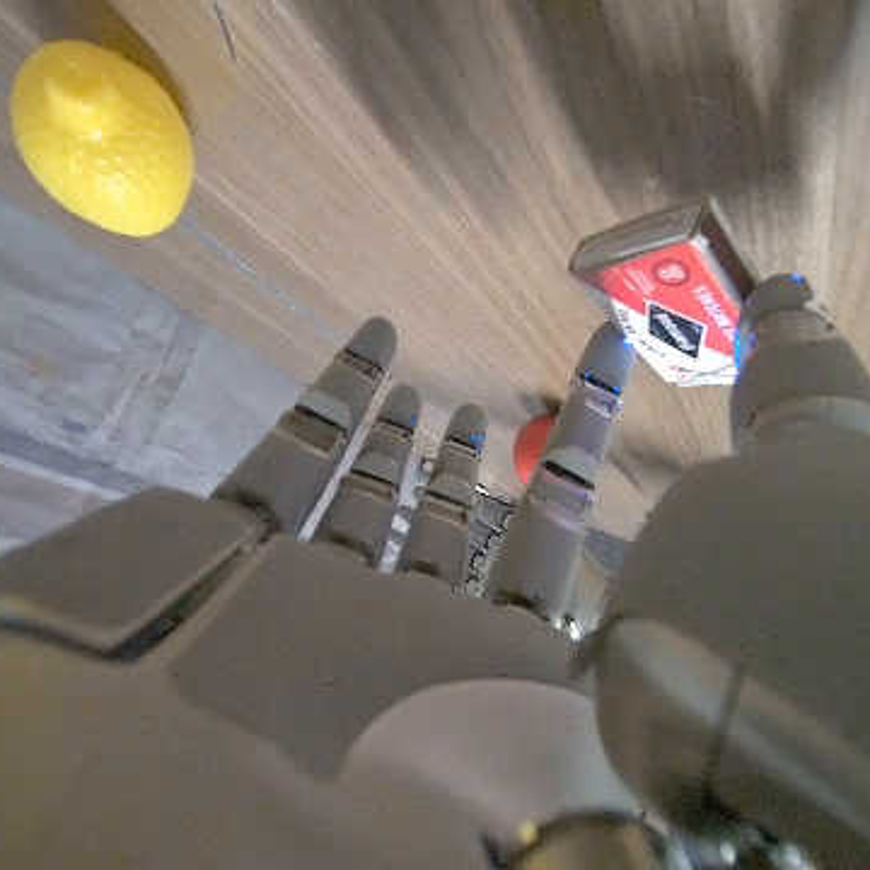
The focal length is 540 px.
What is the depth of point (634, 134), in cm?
14.8
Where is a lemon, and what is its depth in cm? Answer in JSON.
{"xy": [102, 138], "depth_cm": 19.0}
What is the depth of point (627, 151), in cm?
15.4
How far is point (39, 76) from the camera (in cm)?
18.0
